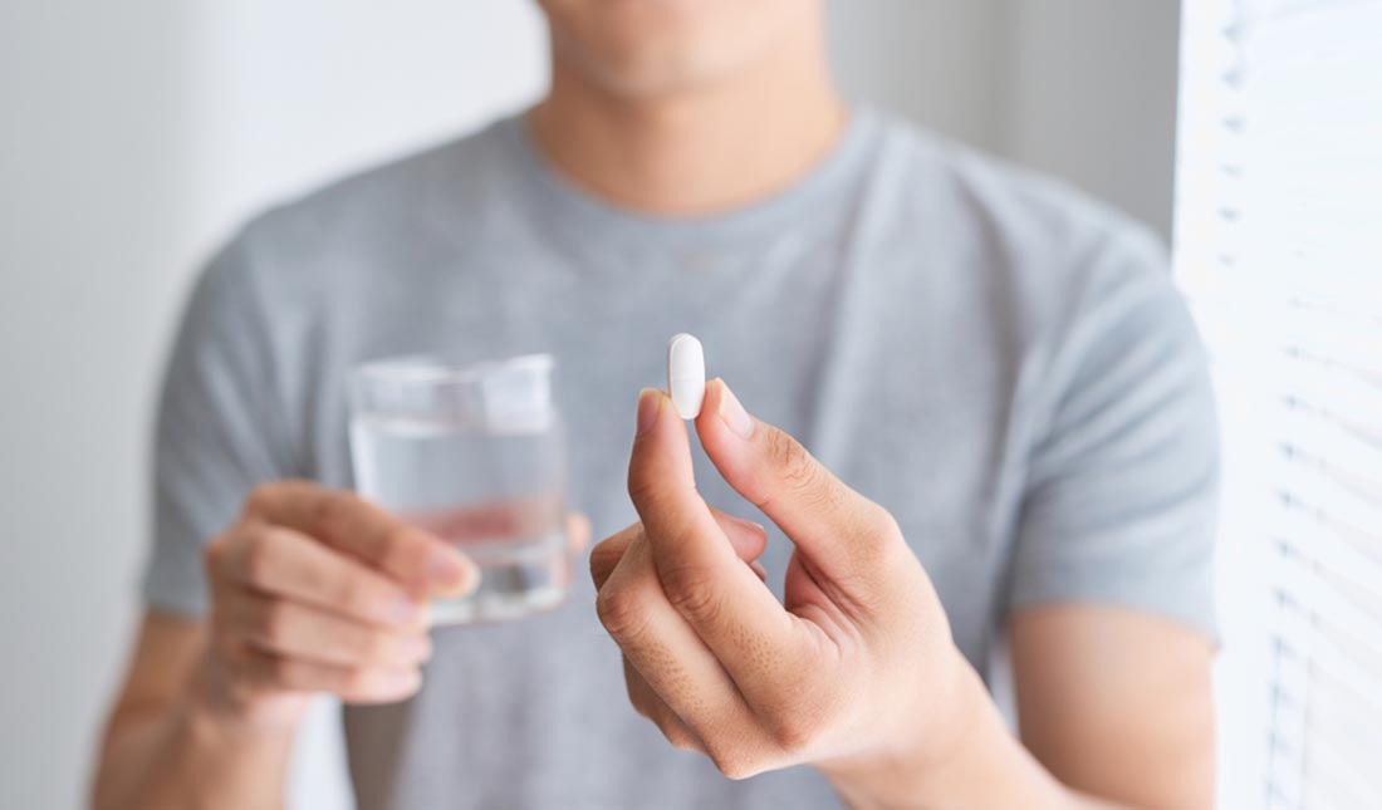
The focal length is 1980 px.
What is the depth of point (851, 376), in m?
0.80
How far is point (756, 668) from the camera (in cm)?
48.9
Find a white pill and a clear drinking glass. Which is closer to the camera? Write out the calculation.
White pill: at (686, 374), depth ≈ 46.8 cm
Clear drinking glass: at (471, 470), depth ≈ 67.1 cm
Depths: 46.8 < 67.1
Closer: white pill
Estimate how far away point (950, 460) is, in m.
0.78
